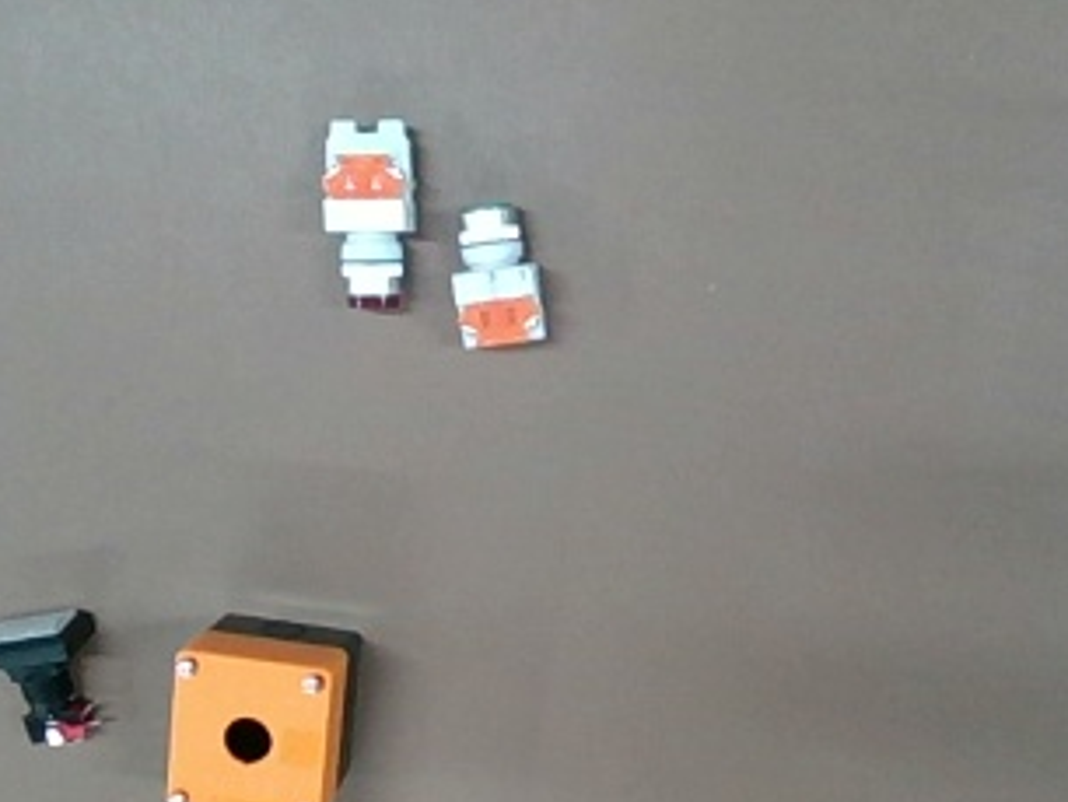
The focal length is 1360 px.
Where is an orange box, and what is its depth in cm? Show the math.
Pixel: (264, 688)
Edge pixels: (173, 708), (347, 732)
Apparent size = √((347 − 173)² + (732 − 708)²) = 176 px
Physical size ≈ 7.8 cm
Distance from the camera = focal length × physical size ÷ apparent size = 1360 × 7.8 ÷ 176 = 60.3 cm
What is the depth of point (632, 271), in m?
0.631
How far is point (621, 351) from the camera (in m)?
0.637
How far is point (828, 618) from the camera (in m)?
0.658
